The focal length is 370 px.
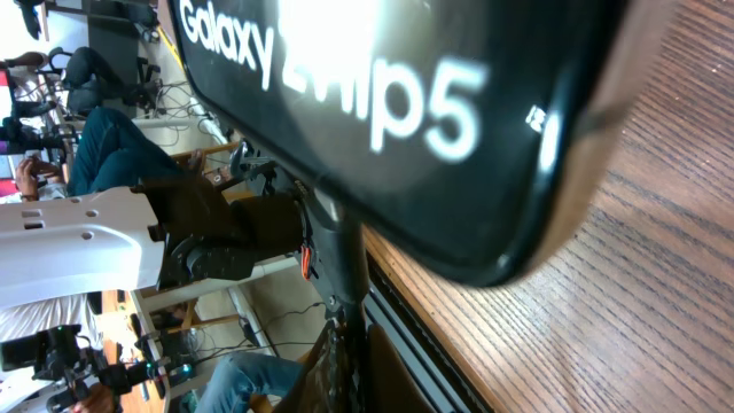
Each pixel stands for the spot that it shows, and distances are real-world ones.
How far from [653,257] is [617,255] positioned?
0.62 inches

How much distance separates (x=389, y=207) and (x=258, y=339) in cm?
263.6

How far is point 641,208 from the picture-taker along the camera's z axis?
0.193 m

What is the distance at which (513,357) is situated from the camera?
0.261m

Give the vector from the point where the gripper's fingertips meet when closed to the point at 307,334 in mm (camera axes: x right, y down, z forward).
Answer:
(-306, 677, 1945)

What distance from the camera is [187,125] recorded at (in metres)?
2.836

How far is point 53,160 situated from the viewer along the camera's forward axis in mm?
1986

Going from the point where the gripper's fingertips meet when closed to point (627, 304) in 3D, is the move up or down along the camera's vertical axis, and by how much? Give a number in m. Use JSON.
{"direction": "down", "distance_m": 0.021}

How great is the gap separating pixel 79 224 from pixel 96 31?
155.99 inches

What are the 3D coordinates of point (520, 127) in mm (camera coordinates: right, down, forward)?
(11, -5, 25)

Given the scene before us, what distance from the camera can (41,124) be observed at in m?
2.144

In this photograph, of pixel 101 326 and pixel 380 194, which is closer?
pixel 380 194

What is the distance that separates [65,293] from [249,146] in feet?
0.782

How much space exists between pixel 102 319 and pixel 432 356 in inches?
68.36

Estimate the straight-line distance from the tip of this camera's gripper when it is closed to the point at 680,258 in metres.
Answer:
0.183

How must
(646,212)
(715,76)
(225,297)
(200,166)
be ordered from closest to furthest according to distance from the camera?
(715,76) < (646,212) < (200,166) < (225,297)

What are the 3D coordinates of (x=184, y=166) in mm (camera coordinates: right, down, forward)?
(-1040, -219, 2145)

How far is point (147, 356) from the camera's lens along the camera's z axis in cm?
122.7

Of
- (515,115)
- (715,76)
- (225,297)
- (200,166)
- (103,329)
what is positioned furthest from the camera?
(225,297)

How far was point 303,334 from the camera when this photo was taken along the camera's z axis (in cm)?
208.1

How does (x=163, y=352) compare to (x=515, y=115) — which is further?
(x=163, y=352)

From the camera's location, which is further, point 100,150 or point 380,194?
point 100,150

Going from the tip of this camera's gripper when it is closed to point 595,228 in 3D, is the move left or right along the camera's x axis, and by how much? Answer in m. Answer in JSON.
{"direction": "right", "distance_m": 0.132}

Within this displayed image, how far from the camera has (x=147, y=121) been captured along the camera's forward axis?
8.840 feet

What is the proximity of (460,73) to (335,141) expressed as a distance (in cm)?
1.6

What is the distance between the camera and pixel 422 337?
30.9 centimetres

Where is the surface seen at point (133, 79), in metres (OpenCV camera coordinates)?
(-2.136, -1.161, 3.424)
